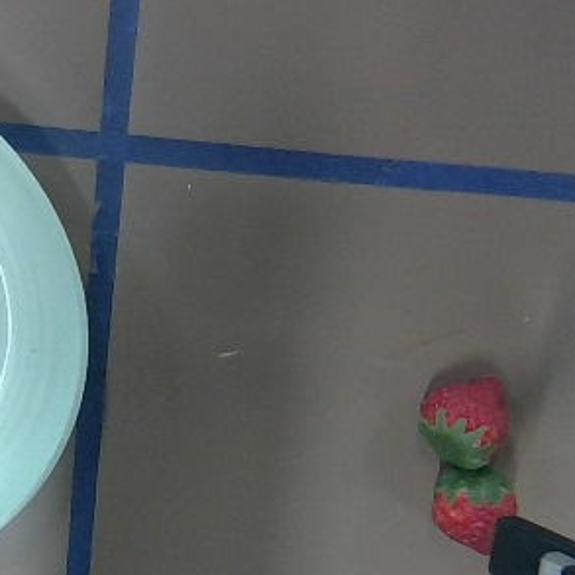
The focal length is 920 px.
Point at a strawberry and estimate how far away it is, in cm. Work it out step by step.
Pixel: (466, 418)
Edge pixels: (418, 422), (507, 422)
Apparent size = 507 - 418 = 89 px
Actual size ≈ 3.2 cm
Distance from the camera = focal length × actual size / apparent size = 920 × 3.2 / 89 = 33.1 cm
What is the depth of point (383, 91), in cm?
32.3
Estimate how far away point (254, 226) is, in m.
0.336
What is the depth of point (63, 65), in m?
0.315
